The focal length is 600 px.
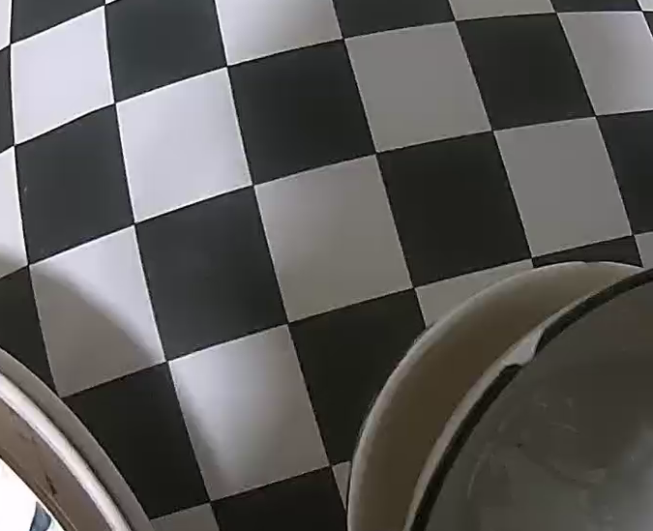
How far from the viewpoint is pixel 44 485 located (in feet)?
0.396

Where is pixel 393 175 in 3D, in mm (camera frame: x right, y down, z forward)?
(19, -27, 176)

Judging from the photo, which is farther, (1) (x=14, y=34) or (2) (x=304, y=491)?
(1) (x=14, y=34)

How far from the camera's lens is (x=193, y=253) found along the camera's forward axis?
0.563 feet

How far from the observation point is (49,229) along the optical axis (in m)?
0.173

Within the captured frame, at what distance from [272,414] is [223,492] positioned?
0.027 m

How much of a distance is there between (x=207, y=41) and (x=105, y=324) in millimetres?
94

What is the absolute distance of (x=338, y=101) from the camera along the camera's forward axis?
0.179 m

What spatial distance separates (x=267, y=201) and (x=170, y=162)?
0.033 m

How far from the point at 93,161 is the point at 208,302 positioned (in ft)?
0.198

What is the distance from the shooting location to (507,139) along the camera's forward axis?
17.8cm

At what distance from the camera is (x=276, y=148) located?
177 mm

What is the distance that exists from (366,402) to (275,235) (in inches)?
2.16

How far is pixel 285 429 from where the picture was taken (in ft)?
0.538

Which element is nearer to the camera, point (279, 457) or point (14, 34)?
point (279, 457)

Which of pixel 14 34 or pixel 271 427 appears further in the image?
pixel 14 34

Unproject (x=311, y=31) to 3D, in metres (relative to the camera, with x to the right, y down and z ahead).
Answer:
(-0.007, -0.076, 0.183)

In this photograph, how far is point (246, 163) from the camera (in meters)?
0.176

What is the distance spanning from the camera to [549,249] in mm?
173

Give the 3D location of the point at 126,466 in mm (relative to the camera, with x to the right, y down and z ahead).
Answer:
(-61, 56, 162)

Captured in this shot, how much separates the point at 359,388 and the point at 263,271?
0.043m
